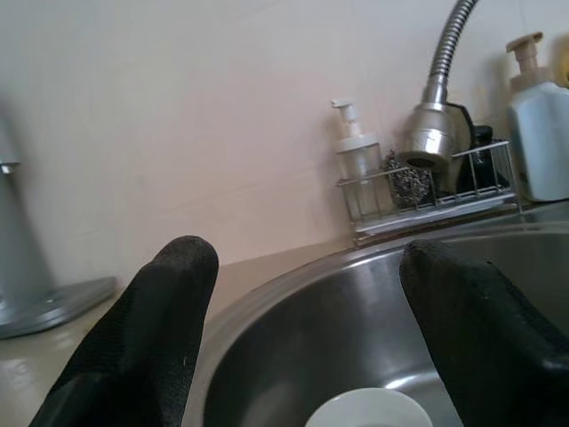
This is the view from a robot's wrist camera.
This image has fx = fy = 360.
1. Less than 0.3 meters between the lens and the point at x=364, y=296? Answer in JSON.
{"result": false}
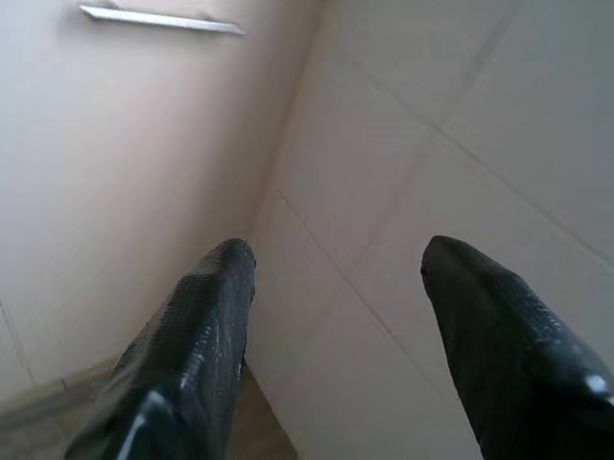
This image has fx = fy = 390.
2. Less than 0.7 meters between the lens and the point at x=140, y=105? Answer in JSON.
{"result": true}
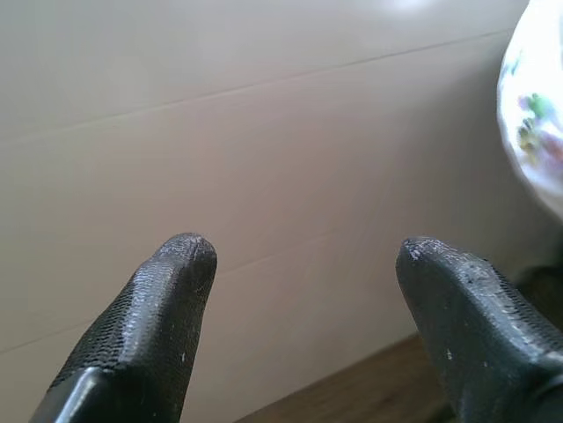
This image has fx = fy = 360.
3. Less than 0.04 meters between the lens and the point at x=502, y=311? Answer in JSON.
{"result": false}
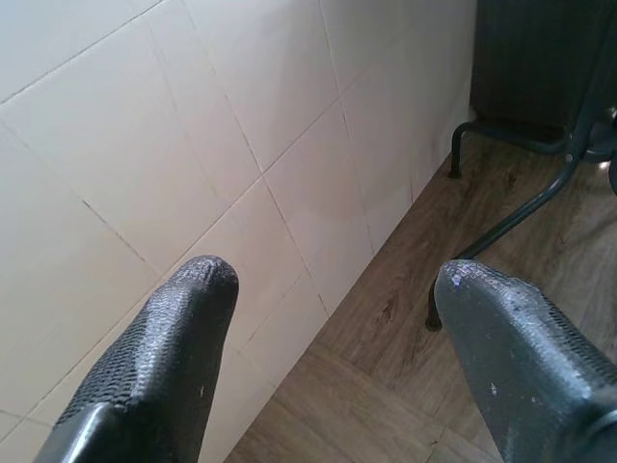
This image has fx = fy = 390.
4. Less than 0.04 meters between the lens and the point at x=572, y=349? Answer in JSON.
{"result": false}
